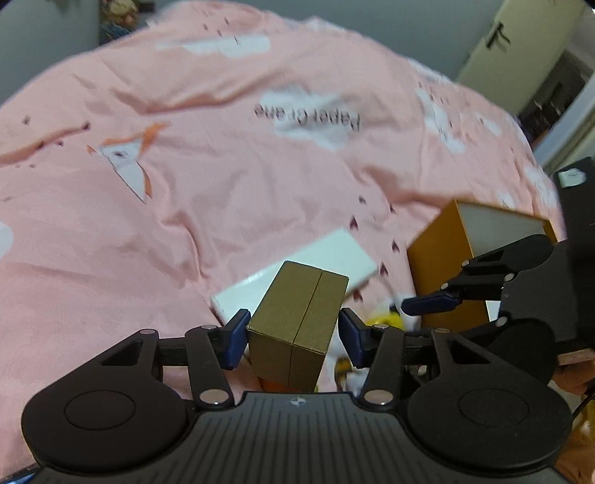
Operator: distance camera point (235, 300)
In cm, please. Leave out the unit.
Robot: 22.9
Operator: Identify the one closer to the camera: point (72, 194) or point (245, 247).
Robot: point (72, 194)
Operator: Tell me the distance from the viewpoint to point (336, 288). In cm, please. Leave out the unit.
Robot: 15.5
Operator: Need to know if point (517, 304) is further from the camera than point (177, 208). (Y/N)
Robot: N
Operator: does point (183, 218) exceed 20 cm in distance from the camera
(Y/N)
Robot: Y
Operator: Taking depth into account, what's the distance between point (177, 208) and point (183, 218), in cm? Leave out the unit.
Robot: 1.3
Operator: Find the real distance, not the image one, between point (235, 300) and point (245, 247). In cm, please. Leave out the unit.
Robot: 6.7
